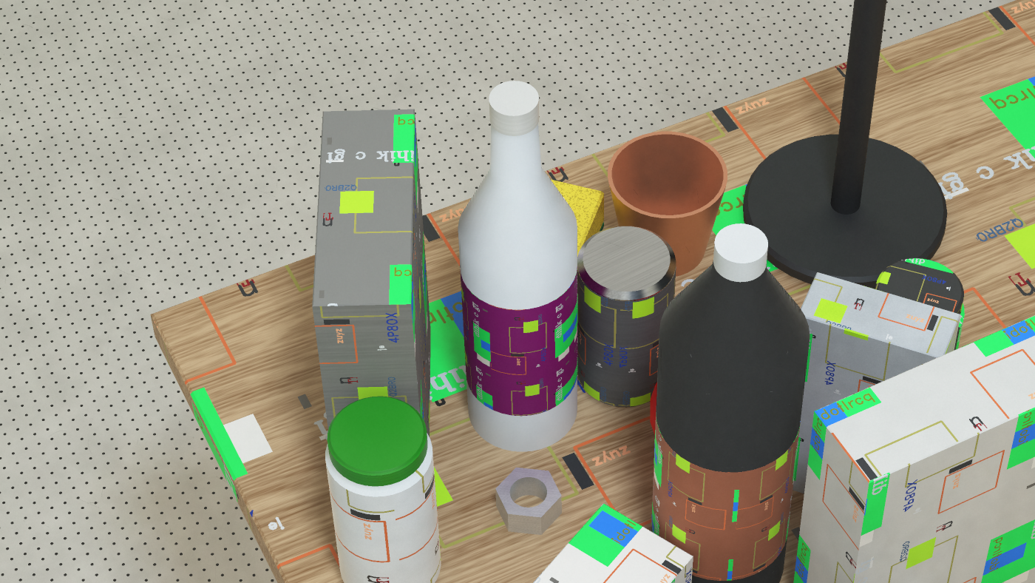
**Find the distance between the bottle @ (730,414) and the box @ (371,262).**
About 0.24 meters.

**Not the pixel distance, the real one: how far is the jar @ (383,493) from the nut @ (525,487)?**
Just about 0.17 meters.

**Is the spot at (34,554) or the nut @ (525,487) the nearer one?**
The nut @ (525,487) sits closer.

**am i right that the spot at (162,571) is further from camera than the jar @ (383,493)
Reply YES or NO.**
YES

**What is the distance between the camera and the spot at (67,582)?**
Somewhere near 2.40 meters.

**Report the depth value at the box @ (371,262).**
It's about 1.46 meters away.

